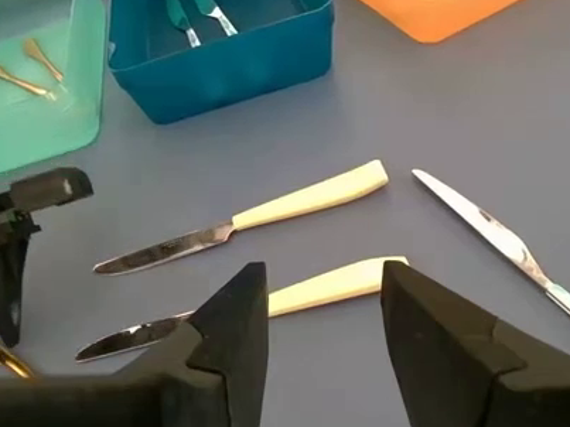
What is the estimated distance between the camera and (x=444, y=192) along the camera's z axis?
0.988 ft

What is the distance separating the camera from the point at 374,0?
42.6cm

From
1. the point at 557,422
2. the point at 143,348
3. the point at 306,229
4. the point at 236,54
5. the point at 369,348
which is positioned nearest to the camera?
the point at 557,422

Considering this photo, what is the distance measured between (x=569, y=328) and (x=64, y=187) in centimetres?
28.9

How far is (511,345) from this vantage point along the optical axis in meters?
0.067

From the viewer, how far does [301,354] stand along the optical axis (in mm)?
265

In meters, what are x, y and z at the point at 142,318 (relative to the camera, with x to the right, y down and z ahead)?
(-0.094, 0.069, 0.300)

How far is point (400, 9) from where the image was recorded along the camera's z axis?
392 millimetres

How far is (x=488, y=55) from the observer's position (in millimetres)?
373

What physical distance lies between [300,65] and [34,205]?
231 millimetres

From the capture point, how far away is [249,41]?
0.349 metres

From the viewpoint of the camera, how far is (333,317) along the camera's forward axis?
0.275 metres

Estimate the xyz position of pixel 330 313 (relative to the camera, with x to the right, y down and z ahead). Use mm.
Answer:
(27, 60, 276)

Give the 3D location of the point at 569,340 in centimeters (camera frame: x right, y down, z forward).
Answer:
(14.9, 6.6, 24.2)

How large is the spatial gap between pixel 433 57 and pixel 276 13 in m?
0.171

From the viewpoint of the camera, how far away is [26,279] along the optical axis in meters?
0.338

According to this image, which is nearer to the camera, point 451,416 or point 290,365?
point 451,416

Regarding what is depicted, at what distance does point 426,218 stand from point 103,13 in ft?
1.462

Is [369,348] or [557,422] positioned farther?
[369,348]

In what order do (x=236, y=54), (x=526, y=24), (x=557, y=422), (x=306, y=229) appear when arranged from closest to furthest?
1. (x=557, y=422)
2. (x=306, y=229)
3. (x=236, y=54)
4. (x=526, y=24)

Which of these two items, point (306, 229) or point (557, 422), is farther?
point (306, 229)

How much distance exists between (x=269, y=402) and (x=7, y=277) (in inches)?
7.05

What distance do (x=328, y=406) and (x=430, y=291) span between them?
0.182 metres
